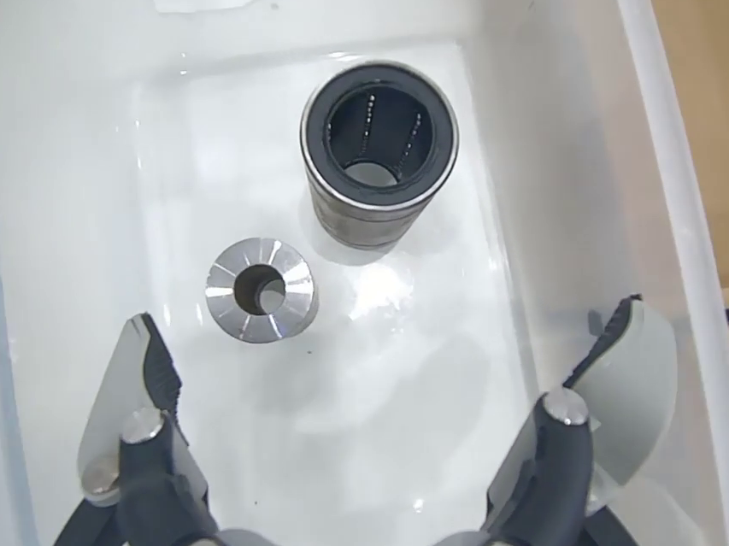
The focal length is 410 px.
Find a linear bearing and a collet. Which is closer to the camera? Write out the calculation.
Linear bearing: pixel (377, 149), depth ≈ 17.6 cm
Collet: pixel (259, 287), depth ≈ 15.2 cm
Compare the depths: 15.2 < 17.6
Answer: collet
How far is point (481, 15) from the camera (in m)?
0.19
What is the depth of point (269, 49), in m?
0.20
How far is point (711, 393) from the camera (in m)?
0.10
